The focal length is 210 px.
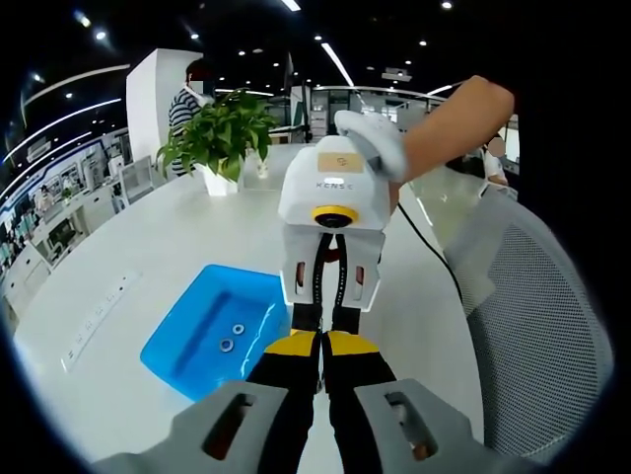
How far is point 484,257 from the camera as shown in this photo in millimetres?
265

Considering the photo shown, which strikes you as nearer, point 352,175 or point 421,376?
point 352,175

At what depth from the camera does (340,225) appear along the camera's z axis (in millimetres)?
129

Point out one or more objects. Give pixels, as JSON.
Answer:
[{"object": "chair", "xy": [542, 316]}]

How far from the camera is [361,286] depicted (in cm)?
16.0

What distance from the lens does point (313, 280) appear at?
16.6 centimetres

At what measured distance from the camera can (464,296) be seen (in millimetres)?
281

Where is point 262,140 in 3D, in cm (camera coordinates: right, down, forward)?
(-16.8, -28.5, 55.2)

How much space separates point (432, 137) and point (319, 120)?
6339mm

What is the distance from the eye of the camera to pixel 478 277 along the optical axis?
0.265 metres

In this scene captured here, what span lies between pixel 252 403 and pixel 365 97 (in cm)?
651.3

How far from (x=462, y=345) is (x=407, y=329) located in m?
0.082

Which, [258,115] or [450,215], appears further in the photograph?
[450,215]

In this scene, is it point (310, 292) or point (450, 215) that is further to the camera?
point (450, 215)

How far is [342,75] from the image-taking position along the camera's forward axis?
433.0cm

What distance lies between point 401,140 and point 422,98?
6.607 m

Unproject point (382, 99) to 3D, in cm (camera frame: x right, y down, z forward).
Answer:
(179.2, -398.9, 486.5)

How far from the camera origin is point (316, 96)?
16.928ft
